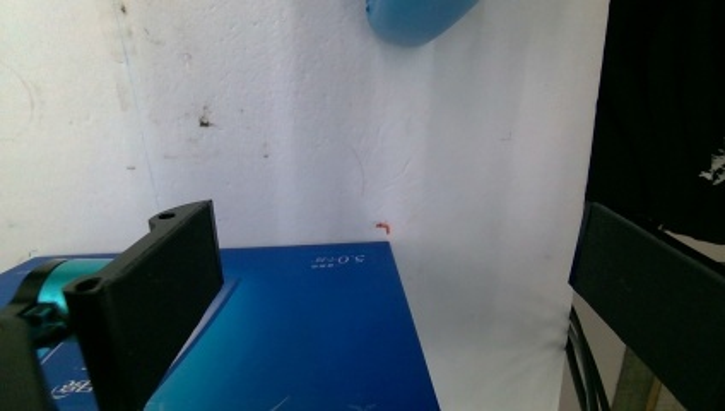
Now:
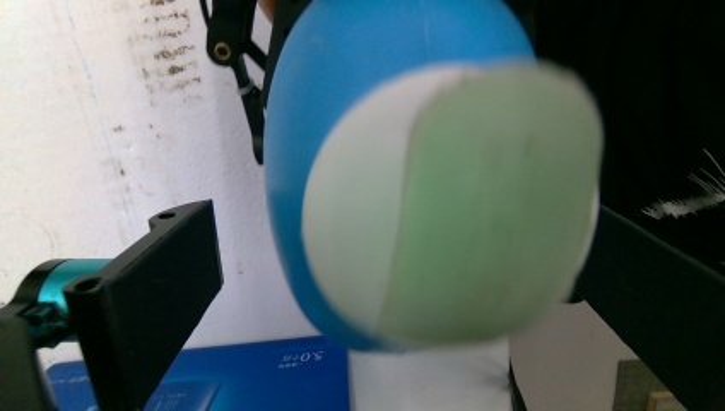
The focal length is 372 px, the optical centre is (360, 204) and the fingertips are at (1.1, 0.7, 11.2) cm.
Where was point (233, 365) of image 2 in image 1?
[254, 264]
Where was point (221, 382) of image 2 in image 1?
[240, 277]
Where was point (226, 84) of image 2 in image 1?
out of view
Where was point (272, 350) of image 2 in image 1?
[302, 252]
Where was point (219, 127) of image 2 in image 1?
out of view
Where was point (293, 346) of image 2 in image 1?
[327, 250]
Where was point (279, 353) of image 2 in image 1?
[311, 255]
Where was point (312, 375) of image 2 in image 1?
[354, 275]
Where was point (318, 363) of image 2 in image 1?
[360, 265]
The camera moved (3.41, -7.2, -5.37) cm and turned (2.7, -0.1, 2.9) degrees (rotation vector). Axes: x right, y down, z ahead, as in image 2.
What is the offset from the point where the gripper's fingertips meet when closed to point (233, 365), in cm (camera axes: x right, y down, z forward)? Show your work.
In image 1: (254, 264)
Lens distortion: small
With the camera's turn undone = (254, 264) rotated by (-2.7, 0.1, -2.9) degrees = (257, 287)
Parallax in y = 287 - 365 = -78 px
Pixels from centre = 287 - 204 = 83 px
Depth = (focal length * move down - pixels from centre * move ahead) / parallax = (372 * (-7.2) - 83 * (-5.37)) / (-78) = (-2678.4 - (-445.71)) / (-78) = -2232.69 / (-78) = 28.6 cm
Right of the camera ~ -9.9 cm
Down from the camera ~ 12.5 cm
Offset = (right, down, depth) - fingertips = (-9.9, 12.5, 28.6) - (1.1, 0.7, 11.2) = (-11.0, 11.8, 17.4) cm
Would closing now pinch that exact spot? no
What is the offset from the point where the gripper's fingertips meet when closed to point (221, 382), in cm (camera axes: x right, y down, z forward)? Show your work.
In image 1: (240, 277)
Lens distortion: small
With the camera's turn undone = (240, 277) rotated by (-2.7, 0.1, -2.9) degrees = (244, 301)
Parallax in y = 301 - 382 = -81 px
Pixels from centre = 301 - 204 = 97 px
Depth = (focal length * move down - pixels from centre * move ahead) / parallax = (372 * (-7.2) - 97 * (-5.37)) / (-81) = (-2678.4 - (-520.89)) / (-81) = -2157.51 / (-81) = 26.6 cm
Right of the camera ~ -10.1 cm
Down from the camera ~ 12.9 cm
Offset = (right, down, depth) - fingertips = (-10.1, 12.9, 26.6) - (1.1, 0.7, 11.2) = (-11.2, 12.2, 15.4) cm
Would closing now pinch that exact spot? no
